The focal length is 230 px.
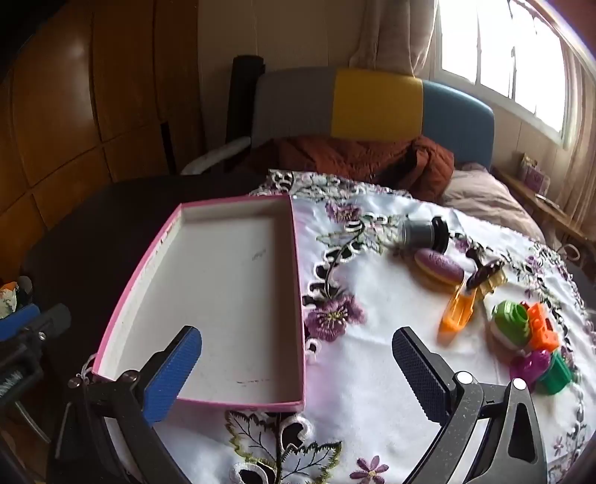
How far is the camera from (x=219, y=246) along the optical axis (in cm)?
28.9

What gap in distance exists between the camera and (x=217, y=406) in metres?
0.14

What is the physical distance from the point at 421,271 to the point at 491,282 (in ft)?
0.31

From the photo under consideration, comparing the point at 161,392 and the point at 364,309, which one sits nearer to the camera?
the point at 161,392

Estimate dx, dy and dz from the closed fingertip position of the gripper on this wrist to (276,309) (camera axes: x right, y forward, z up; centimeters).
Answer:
(-2.0, 8.5, -1.0)

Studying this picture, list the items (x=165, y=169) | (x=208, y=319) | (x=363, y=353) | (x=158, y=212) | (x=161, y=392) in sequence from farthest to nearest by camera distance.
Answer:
1. (x=165, y=169)
2. (x=158, y=212)
3. (x=208, y=319)
4. (x=363, y=353)
5. (x=161, y=392)

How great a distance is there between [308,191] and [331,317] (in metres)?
0.27

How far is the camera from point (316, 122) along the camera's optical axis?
81.2 cm

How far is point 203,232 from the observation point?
12.36 inches

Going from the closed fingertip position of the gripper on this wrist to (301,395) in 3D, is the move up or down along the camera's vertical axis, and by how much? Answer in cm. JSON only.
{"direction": "down", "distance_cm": 5.4}

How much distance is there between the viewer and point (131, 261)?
10.81 inches

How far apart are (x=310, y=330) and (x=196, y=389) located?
0.373 feet

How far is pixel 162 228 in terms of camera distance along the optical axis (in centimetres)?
28.6

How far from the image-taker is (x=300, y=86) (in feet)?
2.51

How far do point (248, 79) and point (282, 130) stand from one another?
0.37 metres

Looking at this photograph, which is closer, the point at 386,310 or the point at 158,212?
the point at 386,310

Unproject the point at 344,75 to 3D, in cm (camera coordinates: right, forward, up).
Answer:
(19.8, 69.6, 75.8)

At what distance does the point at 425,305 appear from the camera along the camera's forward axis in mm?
218

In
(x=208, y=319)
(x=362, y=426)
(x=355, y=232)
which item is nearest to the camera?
(x=362, y=426)

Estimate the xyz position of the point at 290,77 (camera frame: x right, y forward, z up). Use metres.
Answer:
(-0.025, 0.760, 0.791)

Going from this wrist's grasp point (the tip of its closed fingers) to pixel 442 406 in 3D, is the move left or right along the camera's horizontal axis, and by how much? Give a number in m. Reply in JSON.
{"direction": "right", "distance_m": 0.049}

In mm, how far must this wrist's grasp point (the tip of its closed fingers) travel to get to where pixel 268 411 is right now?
78

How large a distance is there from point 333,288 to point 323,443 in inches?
6.03

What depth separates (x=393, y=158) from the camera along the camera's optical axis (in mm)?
605

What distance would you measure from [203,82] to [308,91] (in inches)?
30.62

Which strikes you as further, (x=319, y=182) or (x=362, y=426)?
(x=319, y=182)

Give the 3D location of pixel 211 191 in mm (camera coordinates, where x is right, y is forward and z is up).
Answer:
(-176, 437, 143)
